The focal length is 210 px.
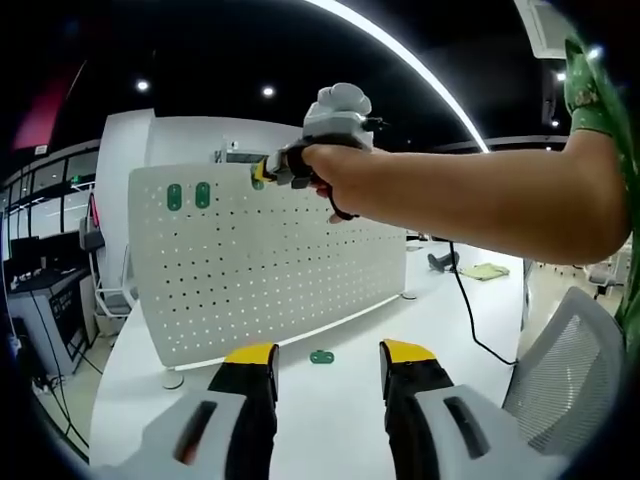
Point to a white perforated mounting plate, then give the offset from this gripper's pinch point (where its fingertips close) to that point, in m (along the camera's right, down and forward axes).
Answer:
[260,270], offset (-0.119, -0.002, 0.257)

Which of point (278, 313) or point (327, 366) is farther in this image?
point (278, 313)

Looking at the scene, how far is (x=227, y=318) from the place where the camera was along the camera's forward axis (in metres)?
0.35

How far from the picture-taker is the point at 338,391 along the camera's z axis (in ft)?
0.90

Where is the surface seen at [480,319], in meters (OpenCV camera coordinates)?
(0.407, 0.196, 0.420)

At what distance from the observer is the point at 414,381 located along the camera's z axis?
6.5 centimetres

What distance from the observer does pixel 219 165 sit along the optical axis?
0.32 m

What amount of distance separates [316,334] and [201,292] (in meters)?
0.27

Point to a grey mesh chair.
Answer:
[565,360]

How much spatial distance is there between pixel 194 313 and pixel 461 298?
73.1 centimetres

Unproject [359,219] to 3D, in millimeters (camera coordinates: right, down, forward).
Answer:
(85, -63, 523)

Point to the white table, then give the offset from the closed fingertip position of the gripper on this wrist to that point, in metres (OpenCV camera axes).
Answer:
(330, 420), offset (0.009, 0.188, 0.089)

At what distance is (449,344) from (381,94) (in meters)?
3.52

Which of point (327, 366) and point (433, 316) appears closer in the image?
point (327, 366)

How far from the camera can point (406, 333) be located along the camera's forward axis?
0.43 m

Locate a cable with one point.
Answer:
(471, 321)

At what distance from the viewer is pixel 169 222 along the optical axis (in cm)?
27.5

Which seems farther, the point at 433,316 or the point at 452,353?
the point at 433,316

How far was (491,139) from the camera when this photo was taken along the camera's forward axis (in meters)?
3.26

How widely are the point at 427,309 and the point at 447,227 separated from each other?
0.48 metres

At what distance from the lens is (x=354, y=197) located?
0.616 feet
